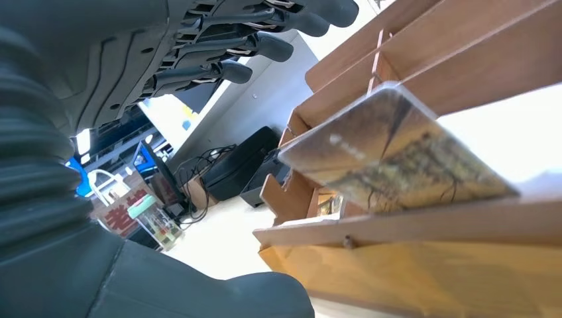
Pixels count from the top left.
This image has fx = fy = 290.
**how much farther is the spot at 352,94 compared to the spot at 521,214
Give it in centimeters.**
approx. 14.3 cm

**The spot at 548,252 is how far from the camera? Give it in centimeters.**
approx. 7.8 cm

**The spot at 494,232 — depth? Give it in centimeters.**
approx. 8.5 cm

